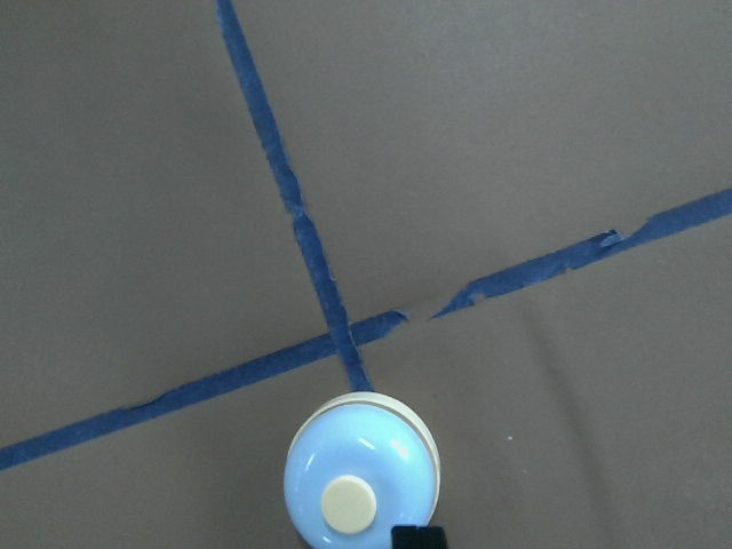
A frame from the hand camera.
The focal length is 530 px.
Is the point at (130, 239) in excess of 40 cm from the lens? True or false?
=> false
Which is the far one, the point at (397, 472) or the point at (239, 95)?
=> point at (239, 95)
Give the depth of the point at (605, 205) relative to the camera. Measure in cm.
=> 22.2
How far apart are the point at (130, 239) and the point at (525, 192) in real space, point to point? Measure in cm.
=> 18.3
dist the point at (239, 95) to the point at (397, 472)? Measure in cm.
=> 18.0
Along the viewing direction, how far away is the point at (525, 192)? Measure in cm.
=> 22.7
